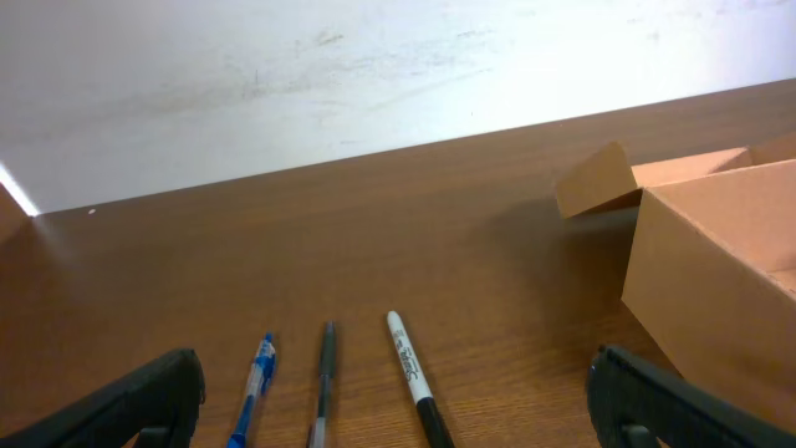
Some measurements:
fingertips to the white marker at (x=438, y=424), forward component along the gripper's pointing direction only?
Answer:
It's 9.7 centimetres.
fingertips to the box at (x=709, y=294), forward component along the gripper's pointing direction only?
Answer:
It's 11.0 centimetres.
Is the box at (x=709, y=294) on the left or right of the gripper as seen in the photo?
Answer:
My answer: right.
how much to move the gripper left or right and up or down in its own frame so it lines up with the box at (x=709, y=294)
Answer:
You'd move 17.2 centimetres right and 5.9 centimetres down.
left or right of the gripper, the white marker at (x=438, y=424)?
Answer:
Going by the photo, right.
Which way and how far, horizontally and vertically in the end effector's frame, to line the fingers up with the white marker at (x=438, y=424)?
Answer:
Shift 2.5 centimetres right and 14.6 centimetres down.
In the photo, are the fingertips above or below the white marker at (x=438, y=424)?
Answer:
In the photo, the fingertips are above the white marker at (x=438, y=424).
